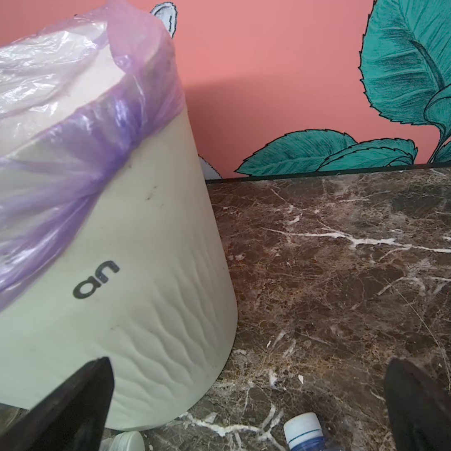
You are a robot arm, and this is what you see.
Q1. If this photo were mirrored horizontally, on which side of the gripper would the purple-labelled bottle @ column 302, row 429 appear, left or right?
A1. left

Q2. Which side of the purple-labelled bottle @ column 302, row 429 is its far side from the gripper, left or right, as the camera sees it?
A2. right

